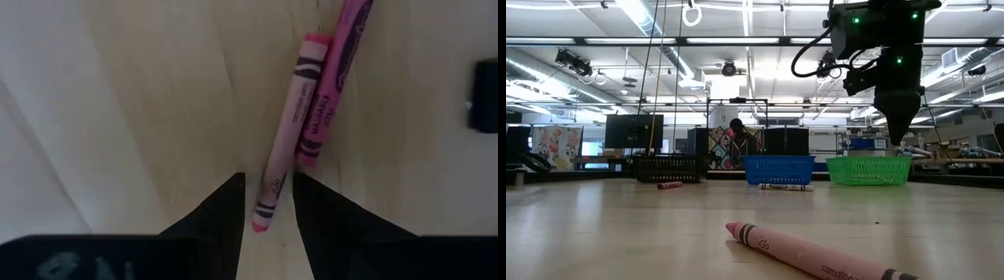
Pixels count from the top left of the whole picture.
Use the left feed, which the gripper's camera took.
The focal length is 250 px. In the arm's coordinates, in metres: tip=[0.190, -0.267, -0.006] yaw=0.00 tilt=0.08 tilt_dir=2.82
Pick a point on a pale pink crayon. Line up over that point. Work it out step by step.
Pale pink crayon: at (286, 140)
Where the gripper would land: (274, 185)
Error right in the picture ≈ 0.005 m
Error up in the picture ≈ 0.021 m
Picture right, in the arm's axes = (cos(yaw), sin(yaw)) = (cos(0.00), sin(0.00)) = (1.000, 0.000)
Picture up, in the arm's axes = (-sin(yaw), cos(yaw)) = (0.000, 1.000)
Move = error right · picture right + error up · picture up = 0.005 · (1.000, 0.000) + 0.021 · (0.000, 1.000) = (0.005, 0.021) m
Target = tip + move = (0.190, -0.267) + (0.005, 0.021) = (0.195, -0.246) m
Distance to move = √(0.005² + 0.021²) = 0.022 m
Already lined up (within 0.02 m)? 0.022 ≥ 0.02, so no
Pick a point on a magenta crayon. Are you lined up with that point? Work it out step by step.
Magenta crayon: at (332, 85)
Where the gripper would land: (274, 185)
Error right in the picture ≈ 0.021 m
Error up in the picture ≈ 0.043 m
Picture right, in the arm's axes = (cos(yaw), sin(yaw)) = (cos(0.00), sin(0.00)) = (1.000, 0.000)
Picture up, in the arm's axes = (-sin(yaw), cos(yaw)) = (0.000, 1.000)
Move = error right · picture right + error up · picture up = 0.021 · (1.000, 0.000) + 0.043 · (0.000, 1.000) = (0.021, 0.043) m
Target = tip + move = (0.190, -0.267) + (0.021, 0.043) = (0.211, -0.224) m
Distance to move = √(0.021² + 0.043²) = 0.048 m
Lined up (within 0.02 m)? 0.048 ≥ 0.02, so no
